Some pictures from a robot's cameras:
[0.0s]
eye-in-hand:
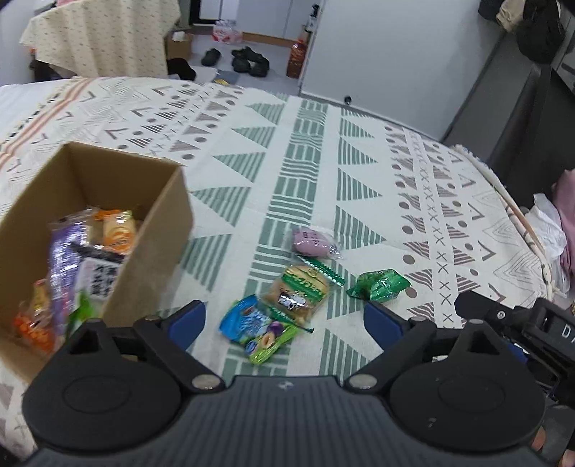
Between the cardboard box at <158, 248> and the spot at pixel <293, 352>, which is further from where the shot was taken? spot at pixel <293, 352>
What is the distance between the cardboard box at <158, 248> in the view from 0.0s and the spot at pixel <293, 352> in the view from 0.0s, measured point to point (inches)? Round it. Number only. 6
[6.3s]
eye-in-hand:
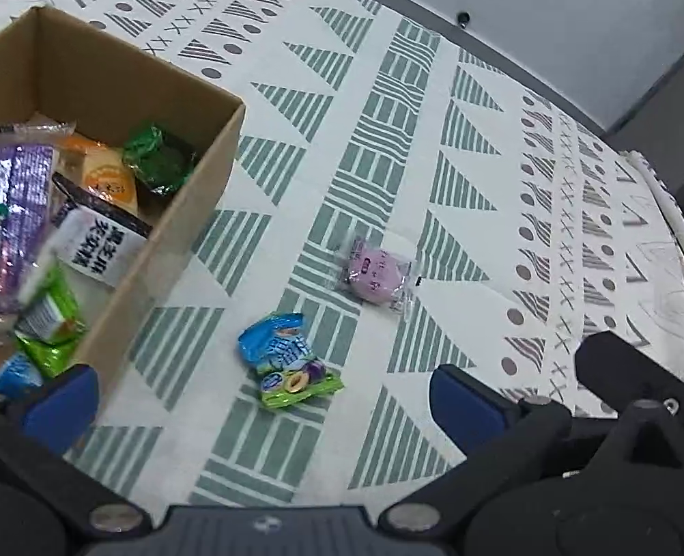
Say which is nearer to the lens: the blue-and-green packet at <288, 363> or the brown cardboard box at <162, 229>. brown cardboard box
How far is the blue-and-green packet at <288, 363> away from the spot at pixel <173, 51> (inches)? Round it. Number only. 12
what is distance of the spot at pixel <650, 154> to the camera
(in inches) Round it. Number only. 53
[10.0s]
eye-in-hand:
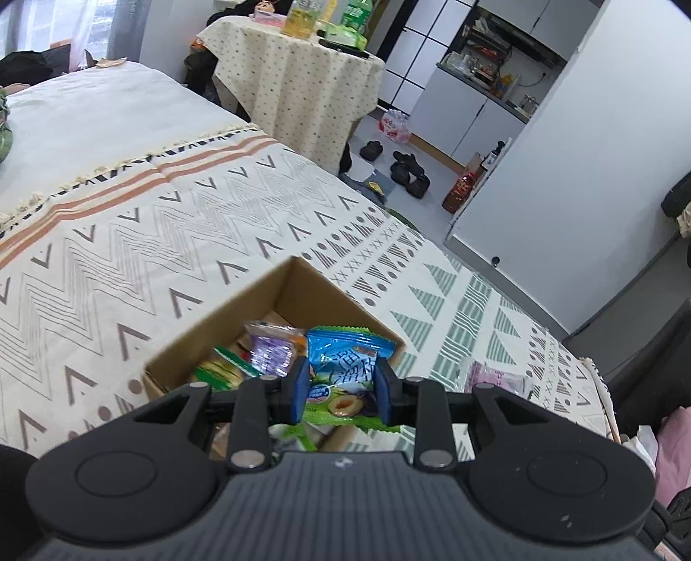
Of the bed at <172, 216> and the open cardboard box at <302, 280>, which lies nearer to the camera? open cardboard box
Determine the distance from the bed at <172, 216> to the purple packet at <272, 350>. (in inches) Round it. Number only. 12
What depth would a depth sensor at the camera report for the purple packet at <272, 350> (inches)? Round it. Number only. 12
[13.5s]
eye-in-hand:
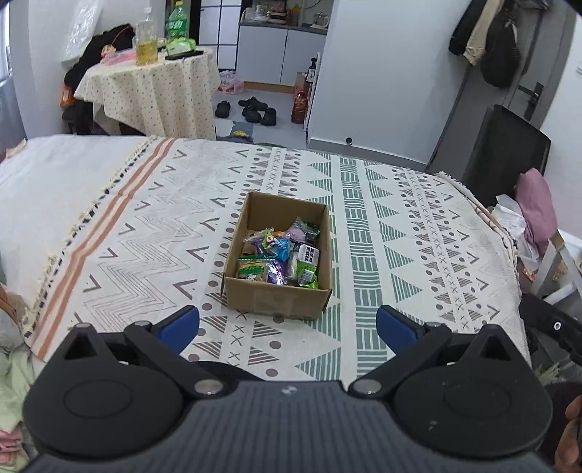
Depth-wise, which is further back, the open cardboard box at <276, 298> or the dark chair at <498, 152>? dark chair
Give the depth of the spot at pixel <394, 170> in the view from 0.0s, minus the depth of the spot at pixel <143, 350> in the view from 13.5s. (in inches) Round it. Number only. 14
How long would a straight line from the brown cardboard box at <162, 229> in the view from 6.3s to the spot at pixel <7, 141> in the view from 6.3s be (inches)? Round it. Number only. 5
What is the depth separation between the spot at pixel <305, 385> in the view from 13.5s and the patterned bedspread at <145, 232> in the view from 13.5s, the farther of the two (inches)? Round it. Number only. 18
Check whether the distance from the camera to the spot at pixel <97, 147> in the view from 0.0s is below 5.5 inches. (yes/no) No
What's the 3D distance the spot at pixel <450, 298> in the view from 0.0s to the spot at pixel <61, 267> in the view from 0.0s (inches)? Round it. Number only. 17
